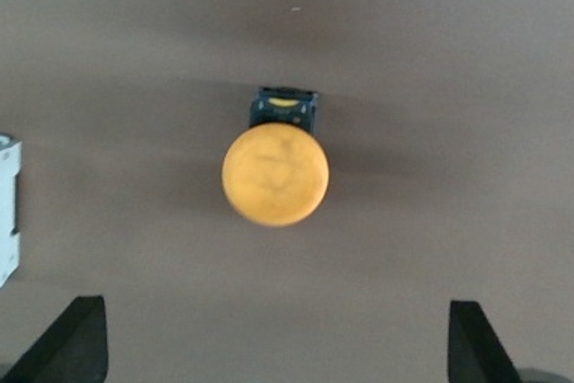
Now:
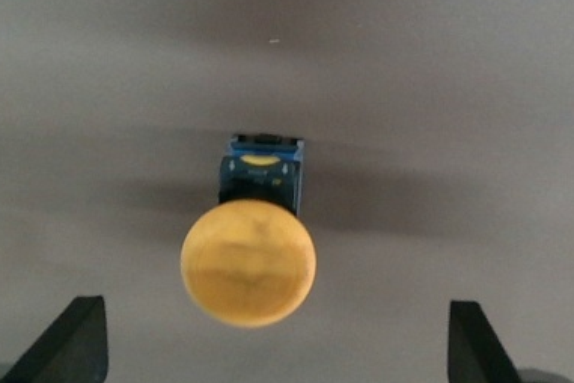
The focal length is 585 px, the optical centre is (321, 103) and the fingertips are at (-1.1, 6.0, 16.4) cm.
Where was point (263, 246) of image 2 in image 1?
[288, 158]
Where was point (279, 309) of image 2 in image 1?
[299, 210]
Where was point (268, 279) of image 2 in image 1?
[291, 185]
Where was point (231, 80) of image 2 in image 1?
[259, 42]
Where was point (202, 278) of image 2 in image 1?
[239, 183]
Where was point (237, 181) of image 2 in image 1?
[264, 118]
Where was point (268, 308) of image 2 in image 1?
[291, 209]
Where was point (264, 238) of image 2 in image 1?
[289, 152]
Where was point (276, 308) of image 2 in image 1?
[297, 209]
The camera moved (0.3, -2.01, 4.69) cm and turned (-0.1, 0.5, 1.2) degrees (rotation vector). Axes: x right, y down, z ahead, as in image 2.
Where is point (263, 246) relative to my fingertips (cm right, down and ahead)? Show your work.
Same point in image 1: (288, 158)
Lens distortion: small
With the camera's turn undone = (288, 158) rotated by (0.1, -0.5, -1.2) degrees = (284, 158)
Shift in y = 158 - 246 = -88 px
Pixels from centre = 158 - 103 = 55 px
Depth = (focal length * move down - pixels from centre * move ahead) / shift = (585 * (-2.01) - 55 * 4.69) / (-88) = (-1175.85 - 257.95) / (-88) = -1433.8 / (-88) = 16.3 cm
Right of the camera = (x - centre x) * depth / focal length = (263 - 321) * 16.3 / 585 = -1.6 cm
Down from the camera = (y - centre y) * depth / focal length = (246 - 103) * 16.3 / 585 = 4.0 cm
From the fingertips = (right, down, depth) - fingertips = (-1.6, 4.0, 16.3) - (-1.1, 6.0, 16.4) = (-0.5, -2.0, -0.1) cm
Would the fingertips close on that exact spot? no
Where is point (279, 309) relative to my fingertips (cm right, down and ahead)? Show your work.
Same point in image 1: (299, 210)
Lens distortion: small
With the camera's turn undone = (299, 210) rotated by (0.1, -0.5, -1.2) degrees = (296, 209)
Shift in y = 209 - 309 = -100 px
Pixels from centre = 209 - 103 = 106 px
Depth = (focal length * move down - pixels from centre * move ahead) / shift = (585 * (-2.01) - 106 * 4.69) / (-100) = (-1175.85 - 497.14) / (-100) = -1672.99 / (-100) = 16.7 cm
Right of the camera = (x - centre x) * depth / focal length = (279 - 321) * 16.7 / 585 = -1.2 cm
Down from the camera = (y - centre y) * depth / focal length = (309 - 103) * 16.7 / 585 = 5.9 cm
From the fingertips = (right, down, depth) - fingertips = (-1.2, 5.9, 16.7) - (-1.1, 6.0, 16.4) = (-0.1, -0.1, 0.3) cm
Would the fingertips close on that exact spot? yes
